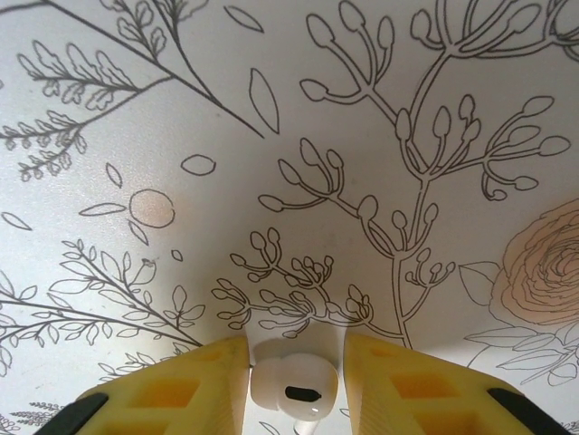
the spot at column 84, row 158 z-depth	6.5 centimetres
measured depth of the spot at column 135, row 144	6.4 centimetres
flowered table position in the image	column 271, row 136
